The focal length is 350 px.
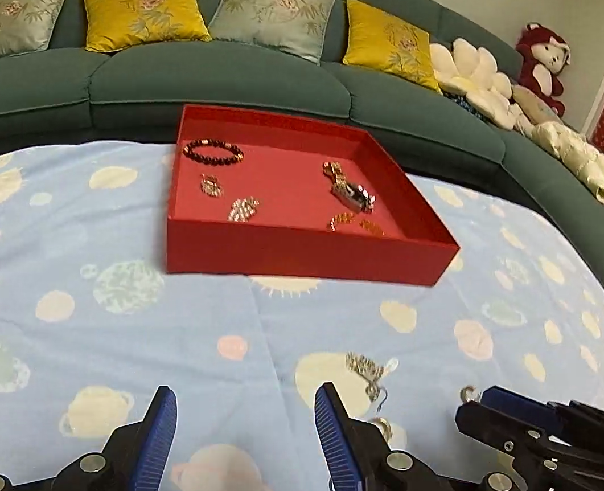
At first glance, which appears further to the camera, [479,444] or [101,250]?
[101,250]

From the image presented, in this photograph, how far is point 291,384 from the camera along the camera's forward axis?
0.665ft

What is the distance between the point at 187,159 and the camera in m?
0.378

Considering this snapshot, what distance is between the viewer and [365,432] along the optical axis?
86 mm

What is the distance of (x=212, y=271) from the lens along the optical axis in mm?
253

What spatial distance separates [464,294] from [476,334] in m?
0.050

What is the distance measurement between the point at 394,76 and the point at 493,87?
0.741m

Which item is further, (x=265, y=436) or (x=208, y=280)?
(x=208, y=280)

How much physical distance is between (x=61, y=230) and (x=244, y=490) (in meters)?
0.249

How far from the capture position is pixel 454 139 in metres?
1.097

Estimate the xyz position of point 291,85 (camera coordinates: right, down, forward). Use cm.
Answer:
(-1.4, -44.2, 90.4)

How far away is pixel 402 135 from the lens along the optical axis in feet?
3.388

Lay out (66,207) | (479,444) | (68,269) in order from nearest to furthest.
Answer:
(479,444) < (68,269) < (66,207)

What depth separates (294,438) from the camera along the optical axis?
0.176 metres

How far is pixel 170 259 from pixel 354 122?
2.866ft

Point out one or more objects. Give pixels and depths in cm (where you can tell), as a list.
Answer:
- silver chain earring [368,369]
- small pendant [211,186]: 34.1 cm
- green sofa [217,90]: 82.8 cm
- red tray [302,258]: 26.2 cm
- watch [350,189]: 39.1 cm
- dark bead bracelet [212,151]

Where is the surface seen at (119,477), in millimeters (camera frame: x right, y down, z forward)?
(-40, 52, 59)

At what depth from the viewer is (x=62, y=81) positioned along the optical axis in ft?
2.272
